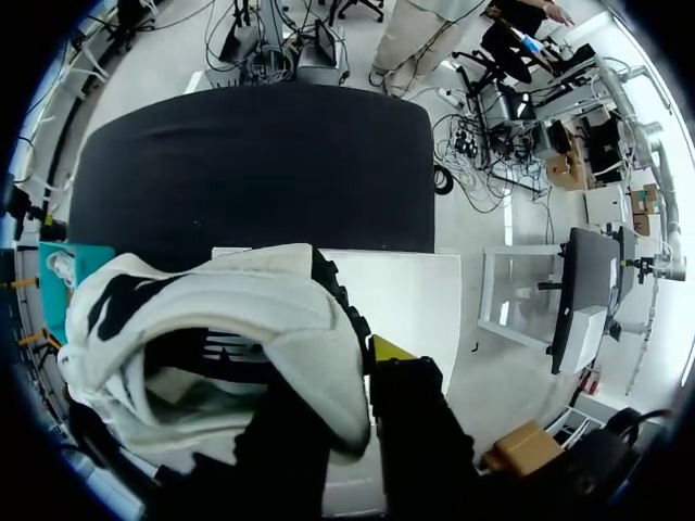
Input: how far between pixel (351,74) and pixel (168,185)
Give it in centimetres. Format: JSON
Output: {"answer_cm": 139.2}
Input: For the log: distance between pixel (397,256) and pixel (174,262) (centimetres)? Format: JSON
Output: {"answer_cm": 45.4}
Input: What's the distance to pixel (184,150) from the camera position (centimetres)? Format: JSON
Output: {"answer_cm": 37.5}
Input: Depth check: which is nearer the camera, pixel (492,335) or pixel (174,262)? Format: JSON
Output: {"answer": "pixel (174,262)"}
